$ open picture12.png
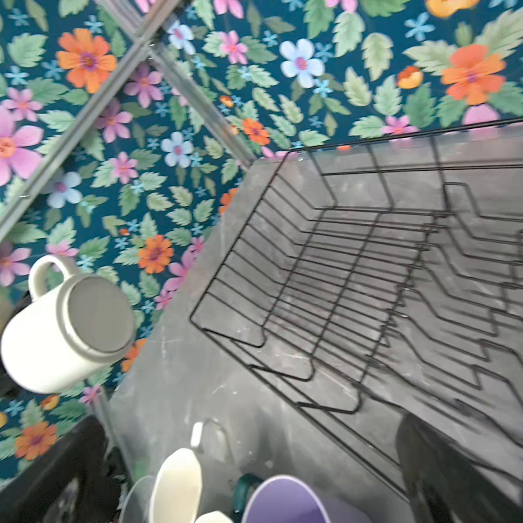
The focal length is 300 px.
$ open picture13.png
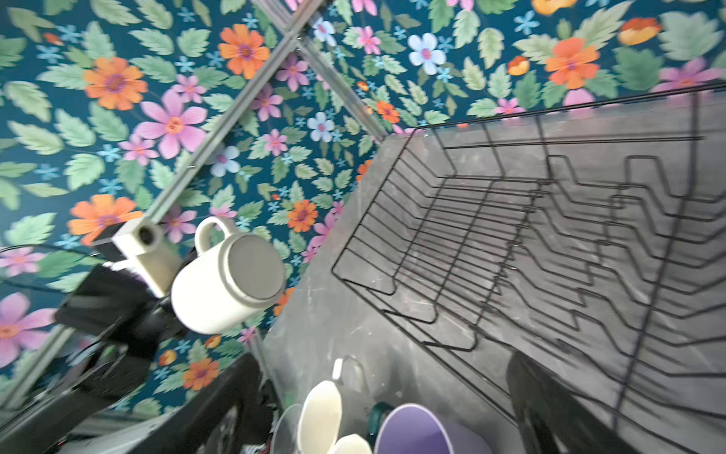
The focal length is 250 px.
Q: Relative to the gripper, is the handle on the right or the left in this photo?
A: Left
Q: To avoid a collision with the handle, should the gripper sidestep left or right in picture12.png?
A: Right
